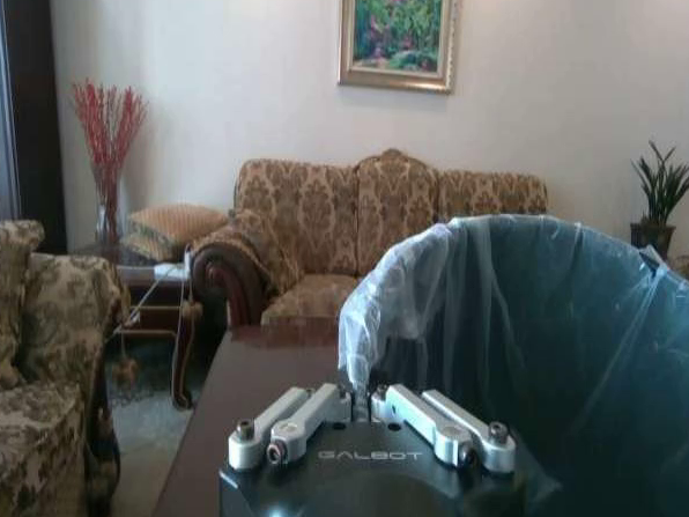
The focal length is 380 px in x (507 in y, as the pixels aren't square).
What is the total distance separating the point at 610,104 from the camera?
2863 mm

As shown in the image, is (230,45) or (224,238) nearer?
(224,238)

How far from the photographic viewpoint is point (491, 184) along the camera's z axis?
2.513 metres

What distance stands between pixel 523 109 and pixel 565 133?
375 millimetres

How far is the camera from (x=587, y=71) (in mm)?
2809

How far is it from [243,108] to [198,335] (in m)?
1.256

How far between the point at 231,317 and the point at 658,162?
3309mm

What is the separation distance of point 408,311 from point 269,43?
252.9 cm

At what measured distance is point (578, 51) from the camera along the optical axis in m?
2.782

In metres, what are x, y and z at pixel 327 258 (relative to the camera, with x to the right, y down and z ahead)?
(-0.110, -0.004, 2.337)

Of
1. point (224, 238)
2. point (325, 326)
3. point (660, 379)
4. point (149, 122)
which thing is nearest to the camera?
point (660, 379)

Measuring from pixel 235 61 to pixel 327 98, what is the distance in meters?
0.642

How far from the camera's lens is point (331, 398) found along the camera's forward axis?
0.223 metres

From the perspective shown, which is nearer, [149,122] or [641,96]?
[149,122]

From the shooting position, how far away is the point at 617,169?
2933mm

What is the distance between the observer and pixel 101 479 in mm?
1208

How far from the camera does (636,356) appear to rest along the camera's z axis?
0.942 ft

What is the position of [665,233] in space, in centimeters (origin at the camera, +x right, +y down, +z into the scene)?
(229.7, -13.6, 272.1)

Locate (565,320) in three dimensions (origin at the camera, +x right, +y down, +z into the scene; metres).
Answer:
(0.184, 0.039, 0.316)

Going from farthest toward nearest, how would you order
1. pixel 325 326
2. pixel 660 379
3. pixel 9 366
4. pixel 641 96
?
pixel 641 96
pixel 325 326
pixel 9 366
pixel 660 379

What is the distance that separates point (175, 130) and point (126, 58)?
44.2 centimetres

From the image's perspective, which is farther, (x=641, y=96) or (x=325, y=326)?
(x=641, y=96)

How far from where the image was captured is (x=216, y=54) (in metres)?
2.466
